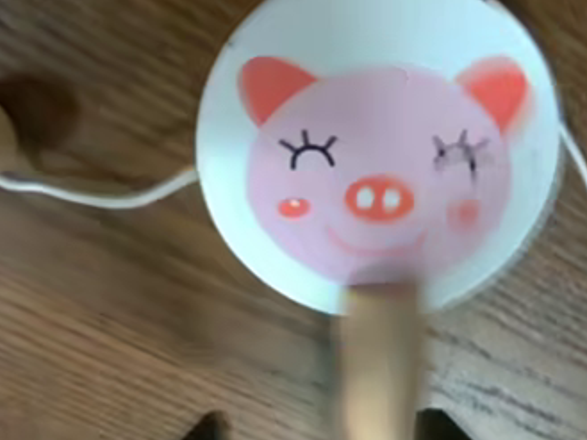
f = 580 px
the spot at pixel (202, 40) z-depth = 8.4 cm
the spot at pixel (125, 396) z distance from camera = 10.8 cm
foreground pick, the spot at pixel (364, 430) vs the spot at pixel (350, 50) = the spot at pixel (350, 50)
the spot at pixel (348, 323) camera range = 9.0 cm
distance from camera to the spot at pixel (91, 373) = 10.6 cm
the spot at pixel (129, 166) camera depth = 9.1 cm
